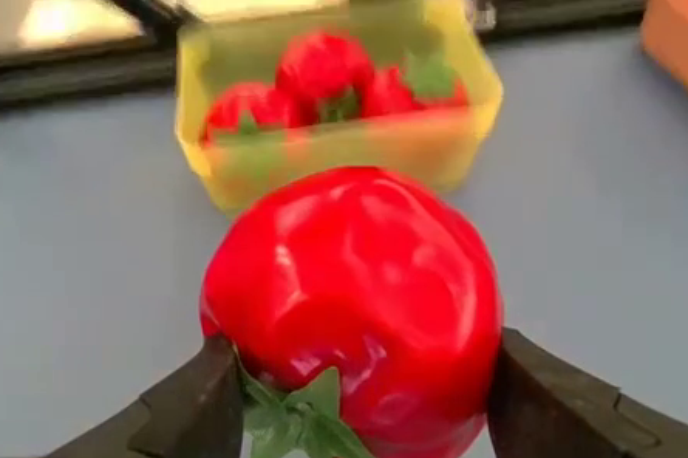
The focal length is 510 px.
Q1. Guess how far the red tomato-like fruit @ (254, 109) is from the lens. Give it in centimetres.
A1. 31.5 cm

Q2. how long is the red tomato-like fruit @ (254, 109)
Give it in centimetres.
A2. 5.8 cm

